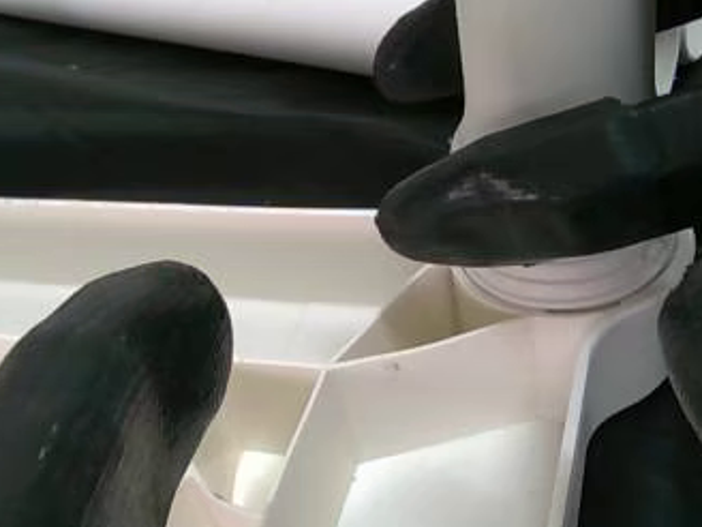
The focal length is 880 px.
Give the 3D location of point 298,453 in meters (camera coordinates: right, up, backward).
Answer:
(-0.011, -0.040, -0.185)

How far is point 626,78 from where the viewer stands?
170 millimetres

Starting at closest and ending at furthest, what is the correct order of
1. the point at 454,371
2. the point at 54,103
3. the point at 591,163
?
the point at 591,163 → the point at 454,371 → the point at 54,103

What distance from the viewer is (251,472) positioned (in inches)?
8.31

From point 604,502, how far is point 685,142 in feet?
0.31

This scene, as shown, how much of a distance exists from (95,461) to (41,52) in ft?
1.34

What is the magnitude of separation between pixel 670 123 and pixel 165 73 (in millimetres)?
277

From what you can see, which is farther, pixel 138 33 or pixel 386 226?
pixel 138 33

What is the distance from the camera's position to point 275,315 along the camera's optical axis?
250 millimetres

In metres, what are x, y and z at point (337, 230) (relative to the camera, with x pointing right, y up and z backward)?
(-0.003, 0.009, -0.233)

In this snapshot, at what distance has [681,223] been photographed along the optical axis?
148mm

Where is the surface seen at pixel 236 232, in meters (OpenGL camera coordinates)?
(-0.031, 0.009, -0.244)

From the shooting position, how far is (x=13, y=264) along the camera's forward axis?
28.1cm

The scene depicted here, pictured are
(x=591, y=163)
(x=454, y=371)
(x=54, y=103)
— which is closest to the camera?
(x=591, y=163)

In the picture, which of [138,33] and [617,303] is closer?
[617,303]

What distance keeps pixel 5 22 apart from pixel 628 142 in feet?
1.42

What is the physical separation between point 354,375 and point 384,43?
98 mm

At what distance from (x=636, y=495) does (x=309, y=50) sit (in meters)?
0.22

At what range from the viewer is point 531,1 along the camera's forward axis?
163mm

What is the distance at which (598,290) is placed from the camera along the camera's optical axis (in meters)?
0.18

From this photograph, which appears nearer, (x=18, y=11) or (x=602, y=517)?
(x=602, y=517)

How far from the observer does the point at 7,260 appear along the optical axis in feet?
0.92

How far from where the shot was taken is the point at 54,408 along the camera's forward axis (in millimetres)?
66
